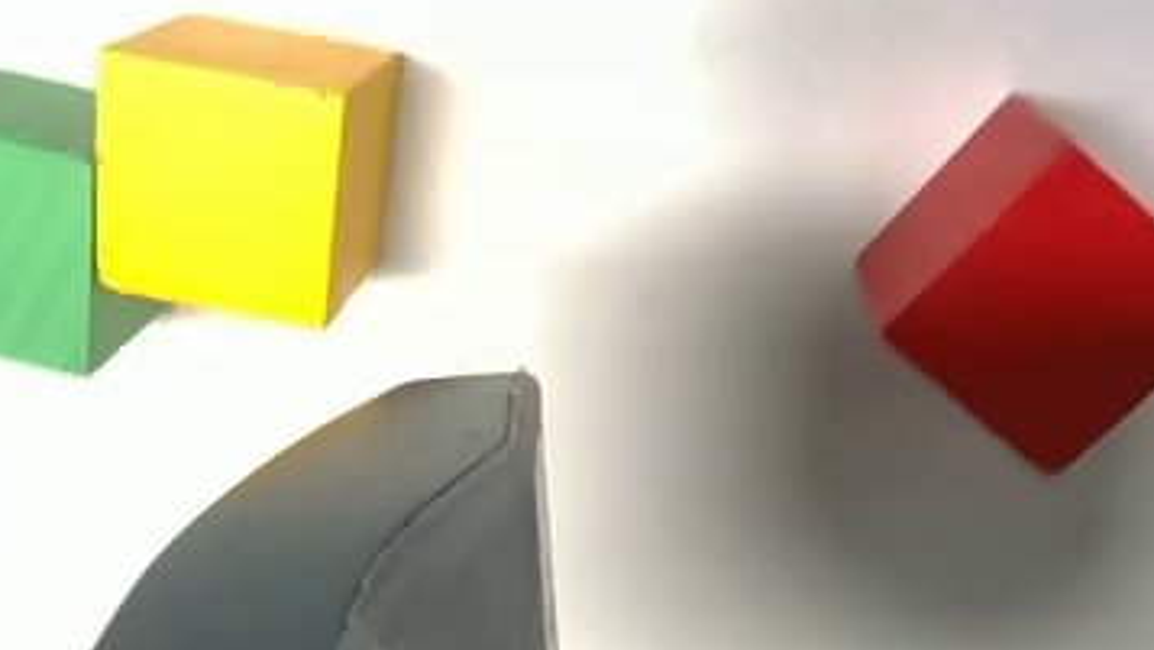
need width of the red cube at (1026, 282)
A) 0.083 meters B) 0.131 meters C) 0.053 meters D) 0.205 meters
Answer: C
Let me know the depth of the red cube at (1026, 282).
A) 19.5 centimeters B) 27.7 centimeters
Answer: A
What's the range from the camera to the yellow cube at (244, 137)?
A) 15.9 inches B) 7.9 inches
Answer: B
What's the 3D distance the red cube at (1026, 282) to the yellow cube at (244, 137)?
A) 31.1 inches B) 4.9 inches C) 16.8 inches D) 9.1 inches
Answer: B
